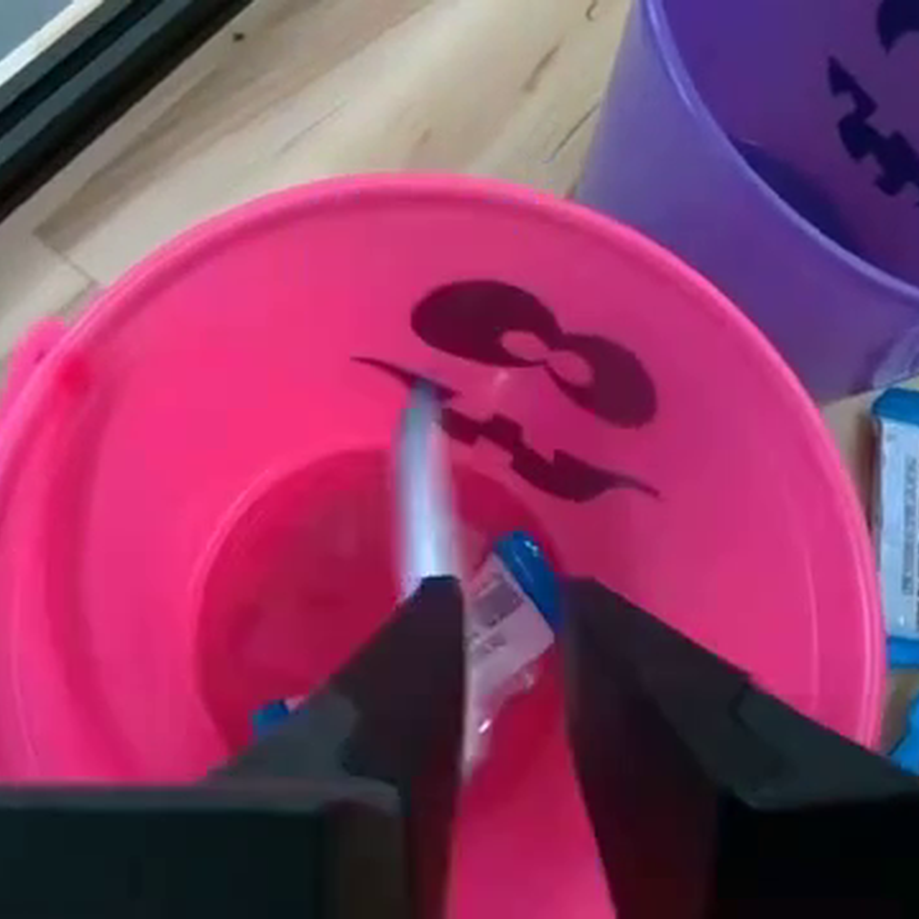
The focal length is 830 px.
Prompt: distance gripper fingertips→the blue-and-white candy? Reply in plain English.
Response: 12.3 cm, roughly.

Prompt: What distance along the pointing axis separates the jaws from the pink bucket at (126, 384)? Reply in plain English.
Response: Estimated 4.5 cm.

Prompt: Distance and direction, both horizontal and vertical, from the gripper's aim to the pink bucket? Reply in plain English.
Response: Just 6.5 cm to the left and 2.0 cm up.

